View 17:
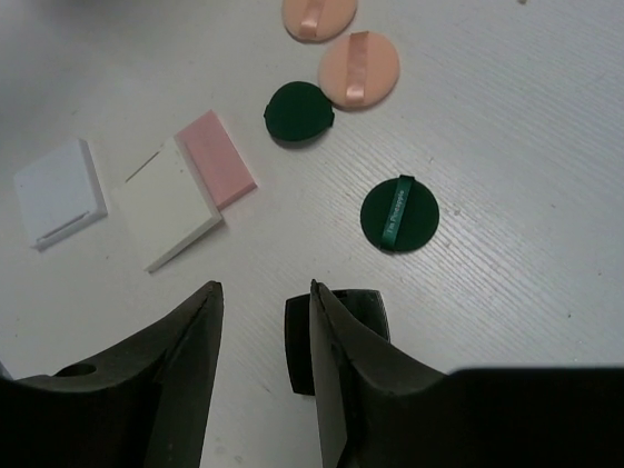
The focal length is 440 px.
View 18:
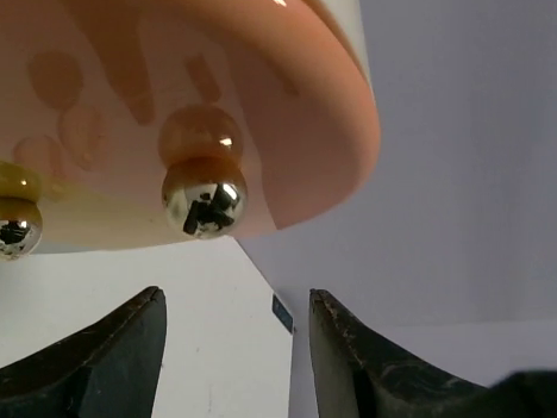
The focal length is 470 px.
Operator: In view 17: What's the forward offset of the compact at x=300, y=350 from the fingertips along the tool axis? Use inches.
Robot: 1.8
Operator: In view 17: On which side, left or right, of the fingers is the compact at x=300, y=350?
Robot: right
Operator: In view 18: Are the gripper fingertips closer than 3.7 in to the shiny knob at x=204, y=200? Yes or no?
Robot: Yes.
